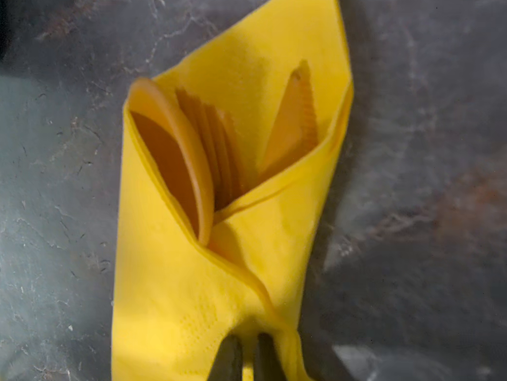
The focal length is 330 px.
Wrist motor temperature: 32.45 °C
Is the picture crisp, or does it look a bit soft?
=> It looks a bit soft, with fine details slightly blurred.
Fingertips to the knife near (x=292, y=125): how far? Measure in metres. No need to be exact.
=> about 0.06 metres
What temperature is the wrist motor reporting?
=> 32.45 °C
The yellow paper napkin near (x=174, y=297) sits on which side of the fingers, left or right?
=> left
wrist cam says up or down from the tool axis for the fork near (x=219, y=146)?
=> up
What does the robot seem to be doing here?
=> Grasping or placing a wrapped cutlery bundle
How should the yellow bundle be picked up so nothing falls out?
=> Grip it gently but firmly around the folded lower part, keeping the open end facing up.
